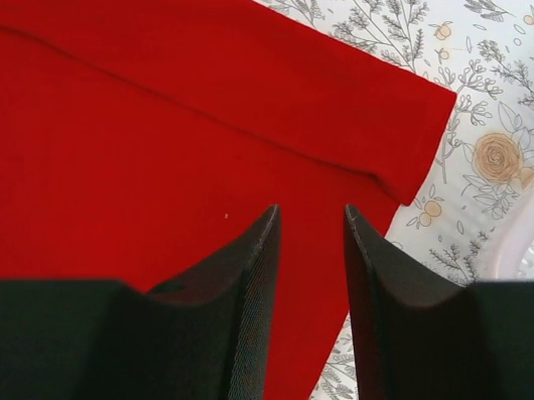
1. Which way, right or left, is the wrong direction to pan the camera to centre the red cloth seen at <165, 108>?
right
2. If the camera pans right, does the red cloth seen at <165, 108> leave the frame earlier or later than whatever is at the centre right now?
earlier
